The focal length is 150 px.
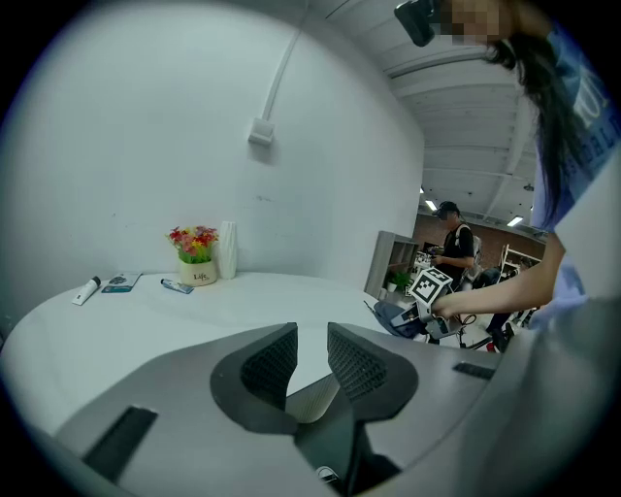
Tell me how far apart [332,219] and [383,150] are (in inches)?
30.10

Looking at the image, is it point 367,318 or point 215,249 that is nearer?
point 367,318

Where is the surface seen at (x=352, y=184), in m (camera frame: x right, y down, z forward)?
(0.253, -0.408, 0.850)

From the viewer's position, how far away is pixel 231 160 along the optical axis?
463 mm

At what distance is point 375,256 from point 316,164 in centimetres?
87.5

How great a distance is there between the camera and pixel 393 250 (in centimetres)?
118.1

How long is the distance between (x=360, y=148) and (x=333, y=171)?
1.016 ft

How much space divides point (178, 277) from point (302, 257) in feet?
1.848

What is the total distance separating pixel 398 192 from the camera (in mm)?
1220

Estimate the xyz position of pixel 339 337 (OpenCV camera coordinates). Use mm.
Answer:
(19, 61, 93)

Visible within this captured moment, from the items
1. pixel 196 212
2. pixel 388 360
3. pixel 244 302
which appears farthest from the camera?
pixel 196 212

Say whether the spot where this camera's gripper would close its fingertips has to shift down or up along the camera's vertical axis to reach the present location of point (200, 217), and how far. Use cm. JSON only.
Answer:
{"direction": "up", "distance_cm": 17.3}

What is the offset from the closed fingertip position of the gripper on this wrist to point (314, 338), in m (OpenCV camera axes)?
(-0.001, 0.153, 0.204)

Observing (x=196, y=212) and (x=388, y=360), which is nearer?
(x=388, y=360)

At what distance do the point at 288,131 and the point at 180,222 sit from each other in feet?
1.910

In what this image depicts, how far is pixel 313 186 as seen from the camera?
2.301 feet

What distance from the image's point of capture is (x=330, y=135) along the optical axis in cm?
66.6

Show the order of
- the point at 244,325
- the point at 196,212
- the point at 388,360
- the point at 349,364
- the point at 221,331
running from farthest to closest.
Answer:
the point at 196,212, the point at 244,325, the point at 221,331, the point at 349,364, the point at 388,360

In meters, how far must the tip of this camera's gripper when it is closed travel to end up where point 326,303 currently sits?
0.391

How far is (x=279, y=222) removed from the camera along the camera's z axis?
0.651 metres

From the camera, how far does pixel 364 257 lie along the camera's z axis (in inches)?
44.24

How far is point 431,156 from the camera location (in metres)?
1.834

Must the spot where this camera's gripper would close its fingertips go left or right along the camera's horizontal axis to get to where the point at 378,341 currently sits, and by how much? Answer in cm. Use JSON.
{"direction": "right", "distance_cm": 3.3}

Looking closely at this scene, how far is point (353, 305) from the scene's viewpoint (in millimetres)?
489

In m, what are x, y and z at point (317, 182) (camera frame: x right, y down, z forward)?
(0.029, -0.344, 0.707)

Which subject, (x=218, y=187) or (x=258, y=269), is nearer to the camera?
(x=218, y=187)

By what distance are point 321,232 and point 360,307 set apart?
17.93 inches
